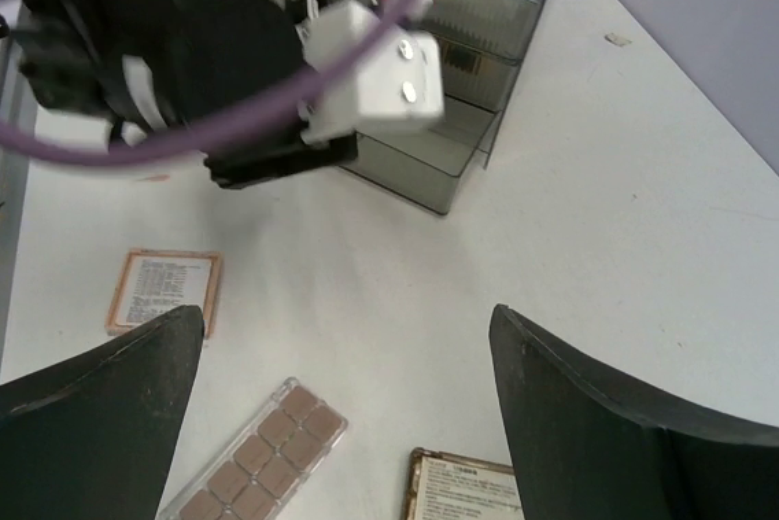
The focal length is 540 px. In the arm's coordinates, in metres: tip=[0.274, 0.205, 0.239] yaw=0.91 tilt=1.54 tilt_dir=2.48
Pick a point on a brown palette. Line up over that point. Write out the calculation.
Brown palette: at (163, 290)
Spot straight below the gripper: (315, 510)
Error right in the picture ≈ -0.124 m
Error up in the picture ≈ 0.149 m
Picture right, in the arm's axes = (cos(yaw), sin(yaw)) = (cos(0.91), sin(0.91)) = (0.614, 0.790)
Picture up, in the arm's axes = (-sin(yaw), cos(yaw)) = (-0.790, 0.614)
Move = error right × picture right + error up × picture up = -0.124 × (0.614, 0.790) + 0.149 × (-0.790, 0.614) = (-0.194, -0.006) m
Target = tip + move = (0.274, 0.205) + (-0.194, -0.006) = (0.080, 0.199) m
Length of the move = √((-0.194)² + (-0.006)²) = 0.194 m
Already lined up (within 0.02 m)? 0.194 ≥ 0.02, so no
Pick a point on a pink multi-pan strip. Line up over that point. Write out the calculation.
Pink multi-pan strip: at (247, 478)
Spot straight below the gripper: (315, 510)
Error right in the picture ≈ -0.043 m
Error up in the picture ≈ 0.015 m
Picture right, in the arm's axes = (cos(yaw), sin(yaw)) = (cos(0.91), sin(0.91)) = (0.614, 0.790)
Picture up, in the arm's axes = (-sin(yaw), cos(yaw)) = (-0.790, 0.614)
Move = error right × picture right + error up × picture up = -0.043 × (0.614, 0.790) + 0.015 × (-0.790, 0.614) = (-0.038, -0.025) m
Target = tip + move = (0.274, 0.205) + (-0.038, -0.025) = (0.236, 0.180) m
Length of the move = √((-0.038)² + (-0.025)²) = 0.045 m
Already lined up (within 0.02 m)? 0.045 ≥ 0.02, so no
